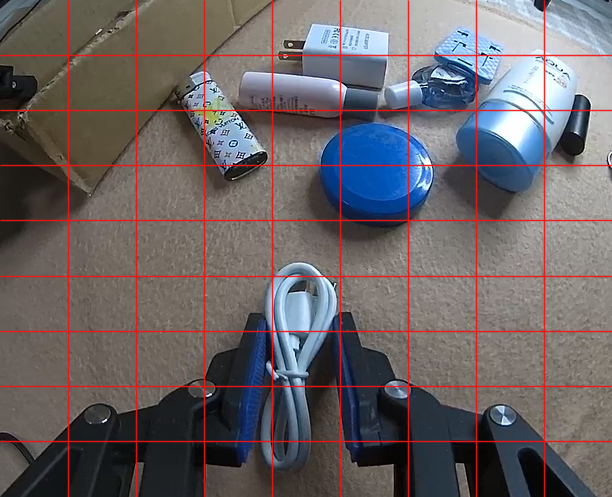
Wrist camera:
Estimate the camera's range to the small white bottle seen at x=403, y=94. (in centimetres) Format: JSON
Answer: {"estimate_cm": 16.2}
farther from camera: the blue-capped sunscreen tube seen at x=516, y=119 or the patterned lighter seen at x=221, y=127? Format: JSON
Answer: {"estimate": "patterned lighter"}
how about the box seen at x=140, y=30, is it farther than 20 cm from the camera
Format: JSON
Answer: {"estimate": false}
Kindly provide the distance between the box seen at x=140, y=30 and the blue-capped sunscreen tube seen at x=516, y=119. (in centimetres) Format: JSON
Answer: {"estimate_cm": 18.7}
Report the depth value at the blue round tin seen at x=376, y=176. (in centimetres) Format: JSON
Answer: {"estimate_cm": 14.1}
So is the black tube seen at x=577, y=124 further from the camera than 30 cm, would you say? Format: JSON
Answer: {"estimate": false}
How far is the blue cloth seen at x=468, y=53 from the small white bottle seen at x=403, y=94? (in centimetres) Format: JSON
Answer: {"estimate_cm": 6.3}
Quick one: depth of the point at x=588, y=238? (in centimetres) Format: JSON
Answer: {"estimate_cm": 13.8}
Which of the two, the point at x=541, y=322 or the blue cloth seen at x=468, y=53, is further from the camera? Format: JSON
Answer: {"estimate": "blue cloth seen at x=468, y=53"}
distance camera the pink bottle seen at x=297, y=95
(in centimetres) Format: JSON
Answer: {"estimate_cm": 16.0}
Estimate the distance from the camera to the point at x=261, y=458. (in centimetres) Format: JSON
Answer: {"estimate_cm": 11.2}
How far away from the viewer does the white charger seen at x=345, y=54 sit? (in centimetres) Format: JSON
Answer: {"estimate_cm": 16.4}
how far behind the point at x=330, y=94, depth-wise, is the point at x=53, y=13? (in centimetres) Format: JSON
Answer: {"estimate_cm": 2.8}
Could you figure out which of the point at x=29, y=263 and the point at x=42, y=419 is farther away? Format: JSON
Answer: {"estimate": "point at x=29, y=263"}
